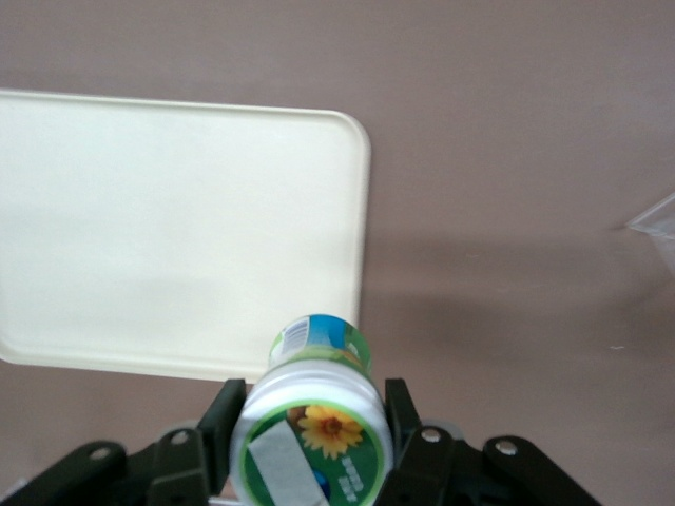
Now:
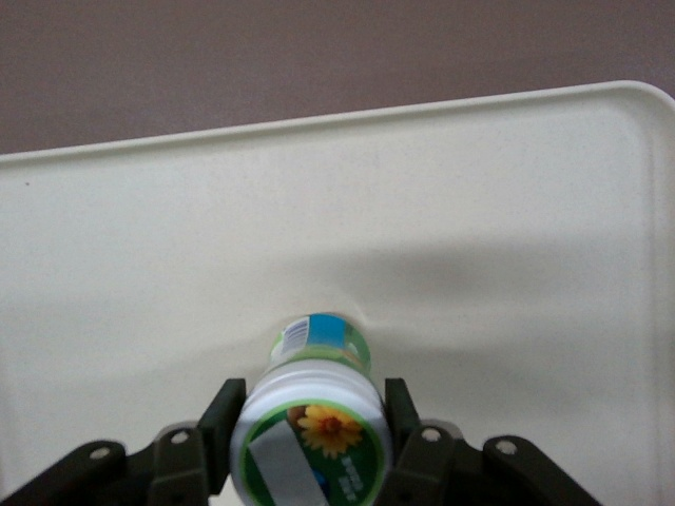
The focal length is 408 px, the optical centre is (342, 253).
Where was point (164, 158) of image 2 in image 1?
[90, 107]
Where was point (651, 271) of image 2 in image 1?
[352, 219]
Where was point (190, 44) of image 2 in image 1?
[111, 44]
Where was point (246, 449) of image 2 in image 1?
moved
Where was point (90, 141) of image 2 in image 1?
[49, 89]
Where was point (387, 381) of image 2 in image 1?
on the gripper
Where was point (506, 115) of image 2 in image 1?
[281, 117]
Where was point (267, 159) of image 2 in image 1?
[148, 119]
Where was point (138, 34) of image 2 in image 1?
[82, 32]
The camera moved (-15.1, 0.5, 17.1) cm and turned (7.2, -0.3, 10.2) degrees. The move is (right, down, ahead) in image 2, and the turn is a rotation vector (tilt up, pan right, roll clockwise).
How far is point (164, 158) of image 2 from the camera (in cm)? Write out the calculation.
Match in image 1: (90, 107)
Lens distortion: small
Without the rotation = (90, 107) rotated by (-7.2, 0.3, -10.2) degrees = (83, 207)
Parallax in x = 83 - 164 = -81 px
Pixels from centre = 83 - 342 = -259 px
Depth = (focal length * move right - pixels from centre * move ahead) / parallax = (408 * (-15.1) - (-259) * 17.1) / (-81) = (-6160.8 - (-4428.9)) / (-81) = -1731.9 / (-81) = 21.4 cm
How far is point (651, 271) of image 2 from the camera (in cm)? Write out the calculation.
Match in image 1: (352, 219)
Lens distortion: small
Without the rotation = (352, 219) rotated by (-7.2, 0.3, -10.2) degrees = (352, 269)
Parallax in x = 352 - 651 = -299 px
Pixels from centre = 352 - 342 = 10 px
Depth = (focal length * move right - pixels from centre * move ahead) / parallax = (408 * (-15.1) - 10 * 17.1) / (-299) = (-6160.8 - 171) / (-299) = -6331.8 / (-299) = 21.2 cm
